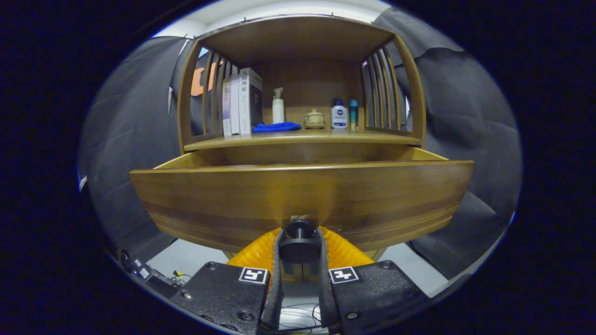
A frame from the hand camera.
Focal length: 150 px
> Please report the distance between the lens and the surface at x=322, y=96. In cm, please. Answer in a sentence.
Measured from the camera, the surface at x=322, y=96 is 58.4 cm away.
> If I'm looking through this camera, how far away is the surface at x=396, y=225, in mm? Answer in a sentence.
The surface at x=396, y=225 is at a depth of 141 mm.
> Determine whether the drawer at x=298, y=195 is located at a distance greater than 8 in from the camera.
No.
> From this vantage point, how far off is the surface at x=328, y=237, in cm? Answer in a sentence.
The surface at x=328, y=237 is at a depth of 11.8 cm.
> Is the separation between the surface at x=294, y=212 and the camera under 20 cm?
Yes.
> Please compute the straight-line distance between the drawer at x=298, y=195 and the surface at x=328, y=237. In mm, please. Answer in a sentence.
The straight-line distance between the drawer at x=298, y=195 and the surface at x=328, y=237 is 51 mm.
